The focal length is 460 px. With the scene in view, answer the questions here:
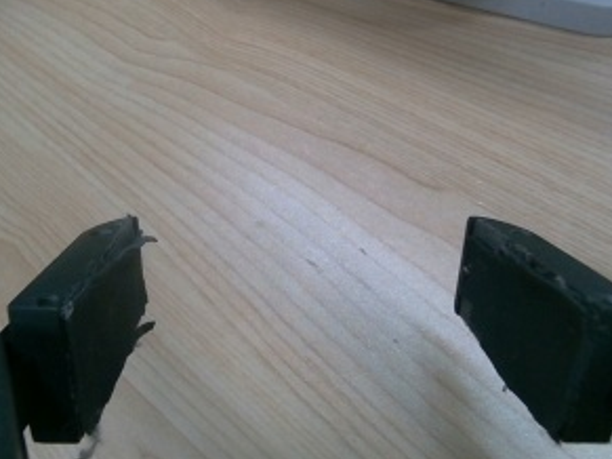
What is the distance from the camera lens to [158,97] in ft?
0.679

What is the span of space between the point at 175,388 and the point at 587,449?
0.110m

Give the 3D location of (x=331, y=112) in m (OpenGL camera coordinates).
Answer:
(0.010, 0.047, -0.185)

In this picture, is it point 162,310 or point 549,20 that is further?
point 549,20

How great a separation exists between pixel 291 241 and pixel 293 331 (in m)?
0.032

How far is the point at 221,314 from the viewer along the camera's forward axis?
0.154m

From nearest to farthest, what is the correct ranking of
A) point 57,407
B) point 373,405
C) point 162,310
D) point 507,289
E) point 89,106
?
point 57,407 → point 507,289 → point 373,405 → point 162,310 → point 89,106

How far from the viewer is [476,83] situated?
0.179 metres

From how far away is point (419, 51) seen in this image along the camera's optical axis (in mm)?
191

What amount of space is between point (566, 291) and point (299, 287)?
0.301 ft

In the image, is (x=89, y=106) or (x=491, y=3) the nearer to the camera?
(x=491, y=3)

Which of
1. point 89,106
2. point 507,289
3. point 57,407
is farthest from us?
point 89,106

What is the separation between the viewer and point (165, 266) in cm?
16.6

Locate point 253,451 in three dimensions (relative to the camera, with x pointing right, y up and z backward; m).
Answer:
(-0.016, -0.065, -0.134)

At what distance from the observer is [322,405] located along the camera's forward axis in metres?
0.136

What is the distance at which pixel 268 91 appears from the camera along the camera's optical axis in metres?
0.196

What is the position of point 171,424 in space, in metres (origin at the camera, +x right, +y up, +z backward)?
(-0.042, -0.061, -0.141)

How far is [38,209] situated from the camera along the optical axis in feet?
0.622

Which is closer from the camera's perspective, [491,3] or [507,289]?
[507,289]

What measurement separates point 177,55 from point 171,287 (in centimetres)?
12.1

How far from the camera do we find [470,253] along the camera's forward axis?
9.7 centimetres

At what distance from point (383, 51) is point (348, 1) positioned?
0.127ft

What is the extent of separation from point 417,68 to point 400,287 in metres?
0.093
